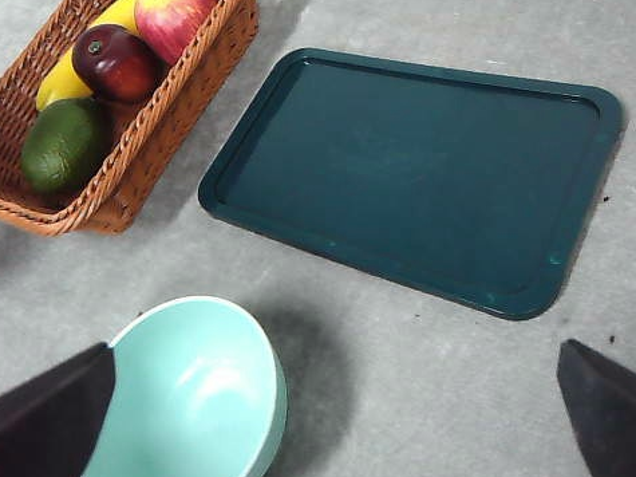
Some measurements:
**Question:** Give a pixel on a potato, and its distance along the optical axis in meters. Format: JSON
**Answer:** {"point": null, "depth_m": null}

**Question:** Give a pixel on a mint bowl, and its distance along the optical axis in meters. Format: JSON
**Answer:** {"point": [185, 410], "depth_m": 0.375}

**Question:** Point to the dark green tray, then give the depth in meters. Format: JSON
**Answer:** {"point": [418, 170], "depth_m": 0.399}

